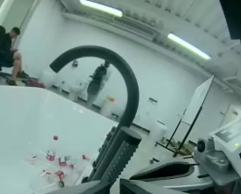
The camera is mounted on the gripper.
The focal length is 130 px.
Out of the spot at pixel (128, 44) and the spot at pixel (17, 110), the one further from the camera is the spot at pixel (128, 44).
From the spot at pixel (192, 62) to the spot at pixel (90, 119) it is 13.9 feet.
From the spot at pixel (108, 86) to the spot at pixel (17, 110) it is 12.9 feet.
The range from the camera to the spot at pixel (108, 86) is 15.3 feet.
